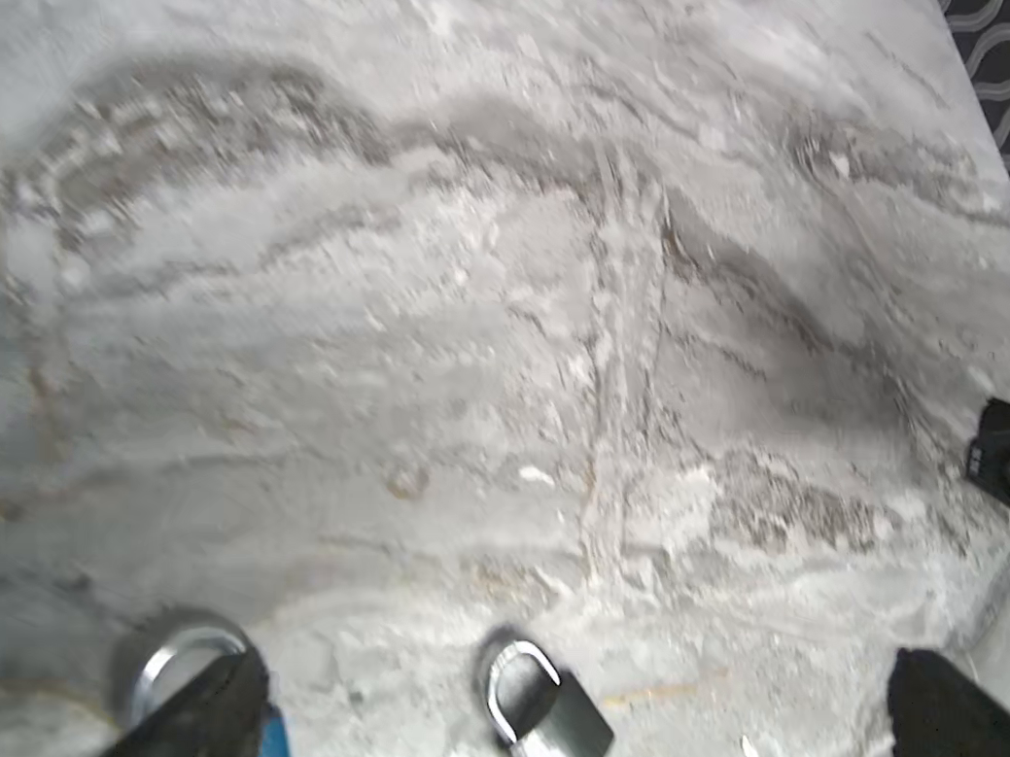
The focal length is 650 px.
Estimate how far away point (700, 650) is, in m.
0.269
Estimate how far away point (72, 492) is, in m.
0.175
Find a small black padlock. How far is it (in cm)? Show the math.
Location: (561, 750)
Opposite edges: (508, 750), (587, 694)
Span in the image = √((587 - 508)² + (750 - 694)²) = 97 px
True span ≈ 3.0 cm
Depth = focal length · true span / span in the image = 650 · 3.0 / 97 = 20.1 cm
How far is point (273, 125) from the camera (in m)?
0.238
